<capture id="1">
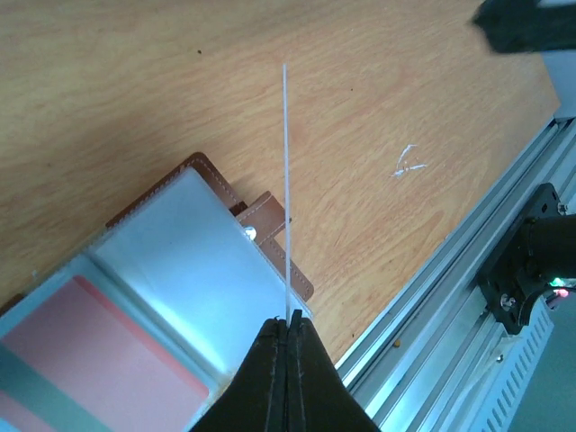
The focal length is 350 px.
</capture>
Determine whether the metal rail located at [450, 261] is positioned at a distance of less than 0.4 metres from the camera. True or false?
True.
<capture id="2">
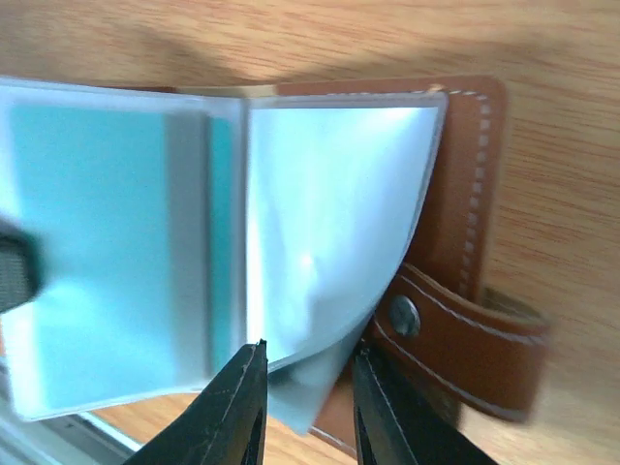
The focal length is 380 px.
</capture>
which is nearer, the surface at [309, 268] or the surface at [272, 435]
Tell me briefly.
Going with the surface at [309, 268].
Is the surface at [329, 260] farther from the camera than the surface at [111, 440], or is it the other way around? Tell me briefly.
The surface at [111, 440] is further.
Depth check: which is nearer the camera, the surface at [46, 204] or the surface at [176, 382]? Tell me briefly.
Pretty sure it's the surface at [46, 204].
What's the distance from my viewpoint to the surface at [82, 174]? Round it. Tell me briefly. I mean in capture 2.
I'd say 0.10 metres.
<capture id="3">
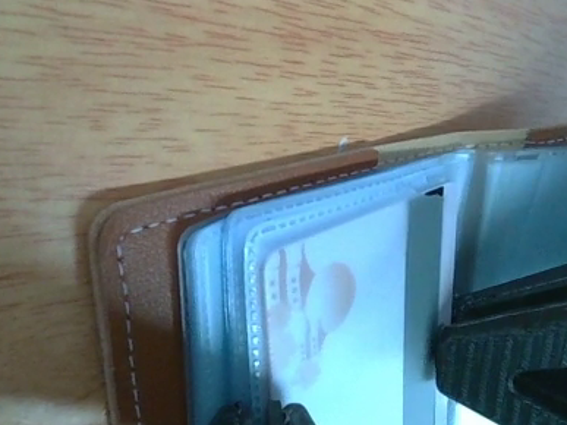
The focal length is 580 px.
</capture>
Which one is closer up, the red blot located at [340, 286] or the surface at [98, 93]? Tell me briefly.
The surface at [98, 93], it seems.
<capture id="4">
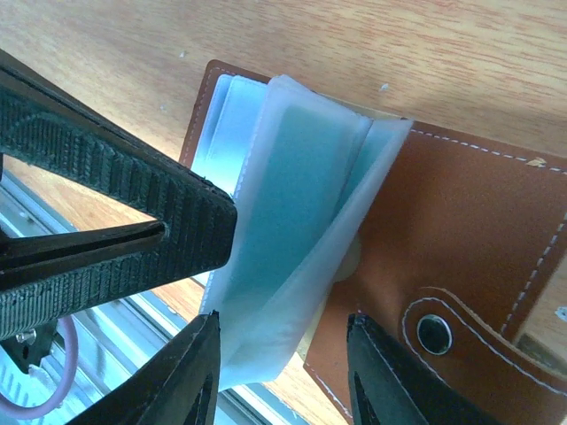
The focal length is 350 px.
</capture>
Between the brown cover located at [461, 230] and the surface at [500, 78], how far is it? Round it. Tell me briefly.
Best guess: 0.06 metres.
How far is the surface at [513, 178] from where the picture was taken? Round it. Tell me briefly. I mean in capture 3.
0.13 metres, roughly.
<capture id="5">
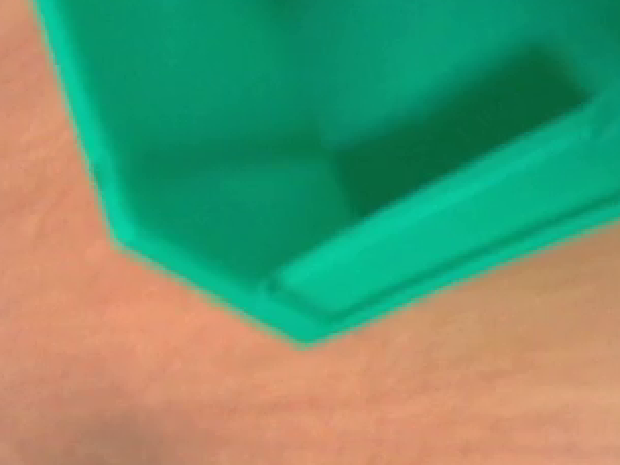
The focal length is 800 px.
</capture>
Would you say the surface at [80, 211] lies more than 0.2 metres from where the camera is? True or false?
True.
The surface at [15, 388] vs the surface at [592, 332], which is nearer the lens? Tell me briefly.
Looks like the surface at [592, 332].
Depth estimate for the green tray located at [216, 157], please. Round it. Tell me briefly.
0.21 metres, roughly.
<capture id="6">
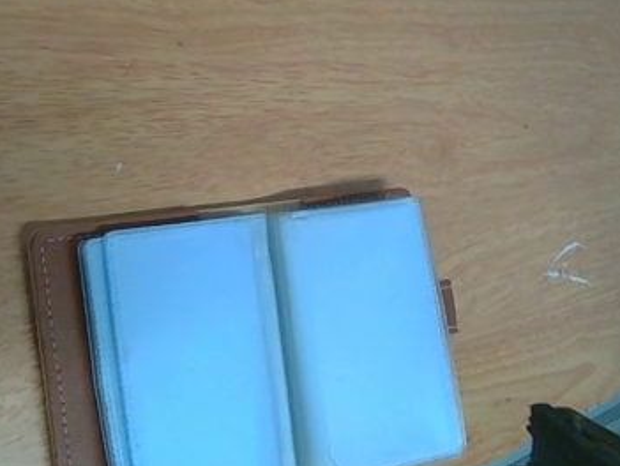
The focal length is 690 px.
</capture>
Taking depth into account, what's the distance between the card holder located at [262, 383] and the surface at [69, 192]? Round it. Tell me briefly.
approx 0.09 metres
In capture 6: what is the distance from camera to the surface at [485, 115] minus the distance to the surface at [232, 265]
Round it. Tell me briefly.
Something like 0.12 metres.
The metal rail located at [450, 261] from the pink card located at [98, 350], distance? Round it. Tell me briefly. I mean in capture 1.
It comes to 0.28 metres.
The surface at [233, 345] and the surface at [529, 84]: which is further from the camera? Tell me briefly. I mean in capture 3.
The surface at [529, 84] sits farther back.
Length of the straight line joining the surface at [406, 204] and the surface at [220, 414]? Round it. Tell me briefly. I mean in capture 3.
Roughly 0.05 metres.
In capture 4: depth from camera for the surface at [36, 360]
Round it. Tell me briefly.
It's about 0.24 metres away.
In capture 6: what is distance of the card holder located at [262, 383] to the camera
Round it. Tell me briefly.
Approximately 0.23 metres.
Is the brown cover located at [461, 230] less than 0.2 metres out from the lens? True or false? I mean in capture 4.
True.
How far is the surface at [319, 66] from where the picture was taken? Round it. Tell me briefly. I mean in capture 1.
It's roughly 0.26 metres from the lens.
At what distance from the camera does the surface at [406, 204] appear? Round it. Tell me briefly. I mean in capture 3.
Its depth is about 0.11 metres.
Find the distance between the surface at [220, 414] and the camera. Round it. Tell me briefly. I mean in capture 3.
Looks like 0.09 metres.
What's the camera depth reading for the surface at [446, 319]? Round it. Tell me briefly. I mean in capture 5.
0.23 metres or so.
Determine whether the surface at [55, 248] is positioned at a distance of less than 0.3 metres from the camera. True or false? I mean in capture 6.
True.
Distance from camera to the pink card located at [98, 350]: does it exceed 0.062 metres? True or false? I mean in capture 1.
True.
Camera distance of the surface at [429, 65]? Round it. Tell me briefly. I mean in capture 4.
It's about 0.12 metres away.
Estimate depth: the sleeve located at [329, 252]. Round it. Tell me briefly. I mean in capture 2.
Depth: 0.11 metres.
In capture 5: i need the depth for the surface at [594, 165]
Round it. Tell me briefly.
I'd say 0.15 metres.
